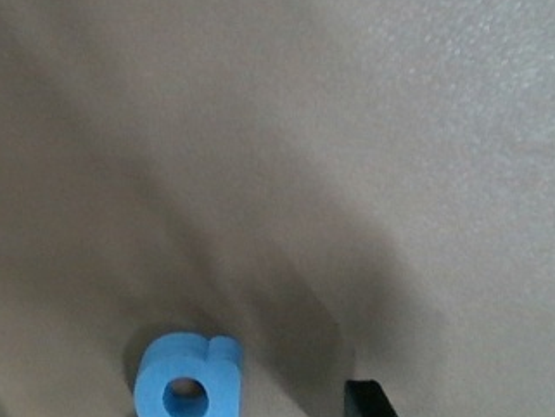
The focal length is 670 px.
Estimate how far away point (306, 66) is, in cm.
13.3
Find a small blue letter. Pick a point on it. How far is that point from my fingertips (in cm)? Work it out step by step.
Where the fingertips would meet: pixel (148, 392), depth ≈ 16.4 cm
Small blue letter: pixel (191, 374), depth ≈ 14.6 cm
Ahead = object depth - fingertip depth = 14.6 - 16.4 = -1.8 cm
Right of the fingertips ≈ 1.1 cm
Down from the fingertips ≈ -1.0 cm
Straight-line distance = sqrt(ahead^2 + right^2 + down^2) = sqrt((-1.8)^2 + 1.1^2 + (-1.0)^2) = 2.3 cm
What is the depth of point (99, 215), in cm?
14.6
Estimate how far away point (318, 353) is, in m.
0.15
